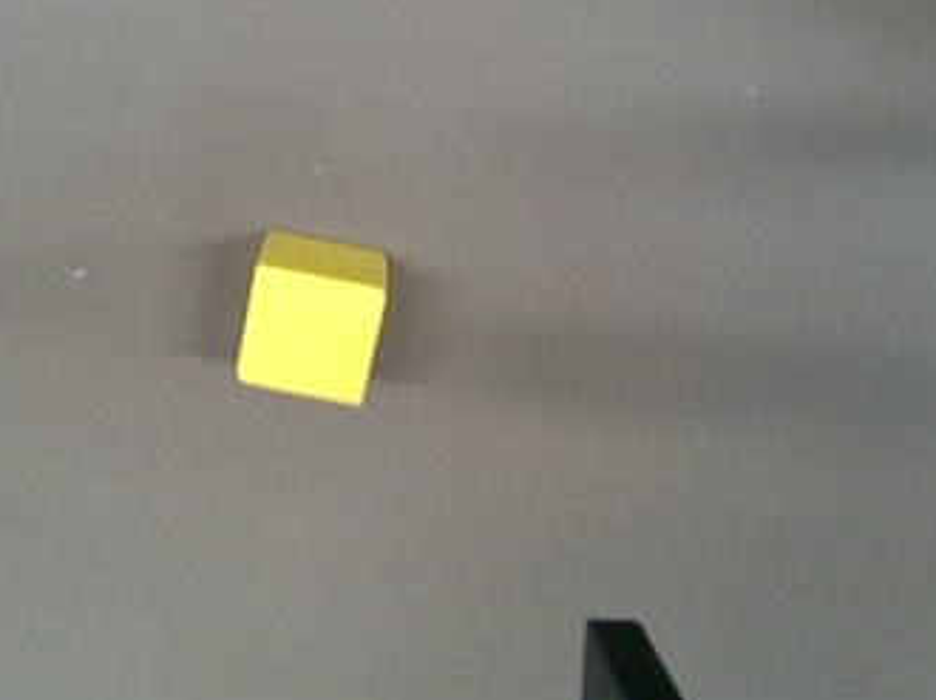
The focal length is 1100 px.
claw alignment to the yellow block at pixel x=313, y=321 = 0.1 centimetres right, 0.2 centimetres up
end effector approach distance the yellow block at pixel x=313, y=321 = 25.7 centimetres
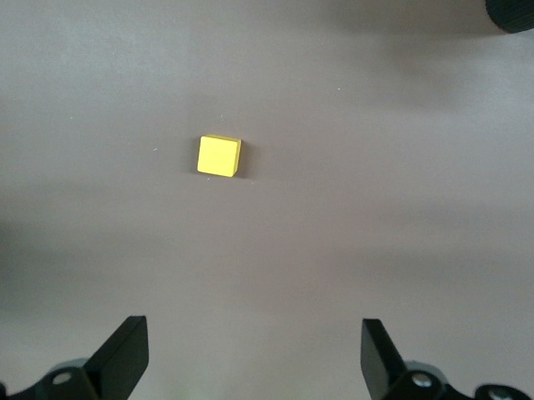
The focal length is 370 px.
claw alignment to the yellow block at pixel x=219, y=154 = 7.1 centimetres left, 7.6 centimetres up
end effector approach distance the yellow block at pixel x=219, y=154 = 34.5 centimetres
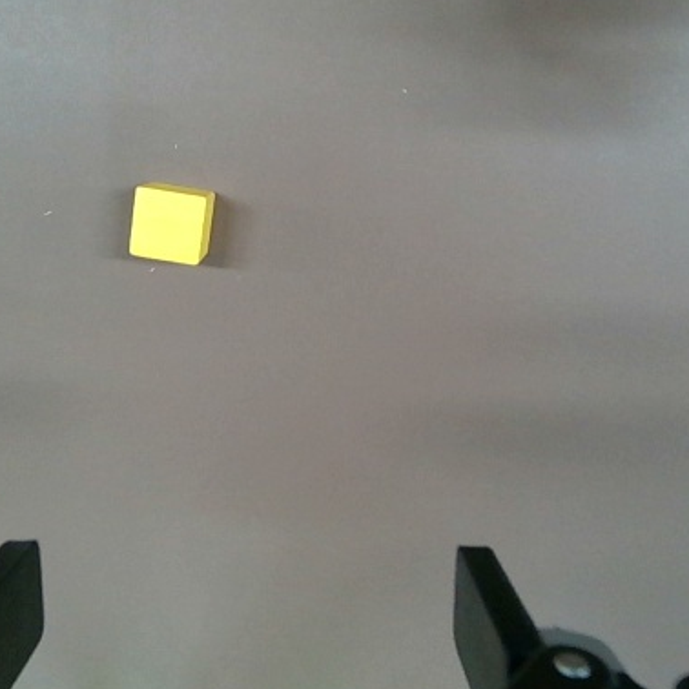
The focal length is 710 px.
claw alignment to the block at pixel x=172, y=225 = 7.6 centimetres left, 7.8 centimetres up
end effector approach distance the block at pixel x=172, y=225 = 34.1 centimetres
